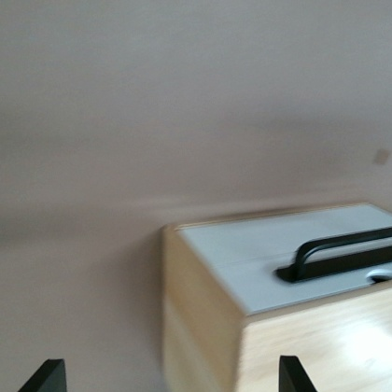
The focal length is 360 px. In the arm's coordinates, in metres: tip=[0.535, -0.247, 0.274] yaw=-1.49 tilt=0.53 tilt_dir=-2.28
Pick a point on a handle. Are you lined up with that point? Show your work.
Handle: at (354, 255)
Going straight down, the gripper lands at: (89, 183)
Error right in the picture ≈ 0.245 m
Error up in the picture ≈ -0.071 m
Picture right, in the arm's axes = (cos(yaw), sin(yaw)) = (cos(-1.49), sin(-1.49)) = (0.081, -0.997)
Picture up, in the arm's axes = (-sin(yaw), cos(yaw)) = (0.997, 0.081)
Move = error right * picture right + error up * picture up = 0.245 * (0.081, -0.997) + (-0.071) * (0.997, 0.081) = (-0.051, -0.250) m
Goal = tip + move = (0.535, -0.247) + (-0.051, -0.250) = (0.484, -0.497) m
Length of the move = sqrt((-0.051)^2 + (-0.250)^2) = 0.255 m
Lined up (within 0.02 m)? 0.255 >= 0.02, so no
